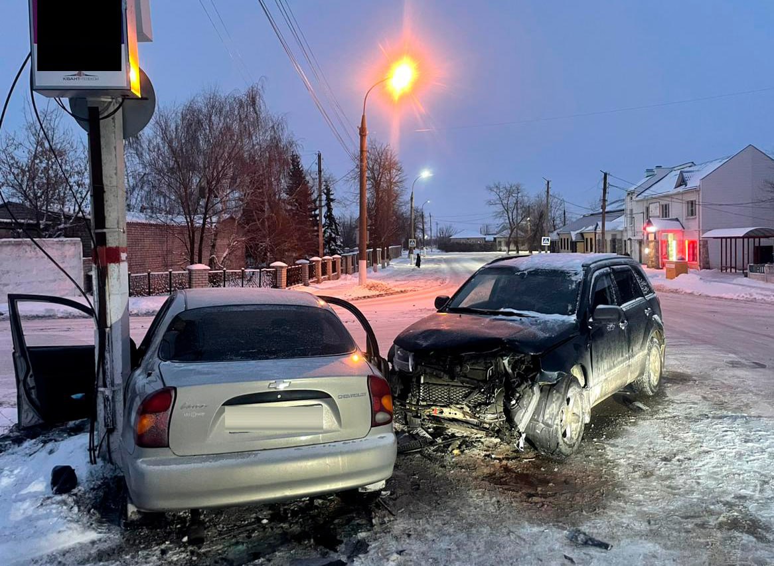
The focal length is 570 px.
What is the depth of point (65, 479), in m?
4.059
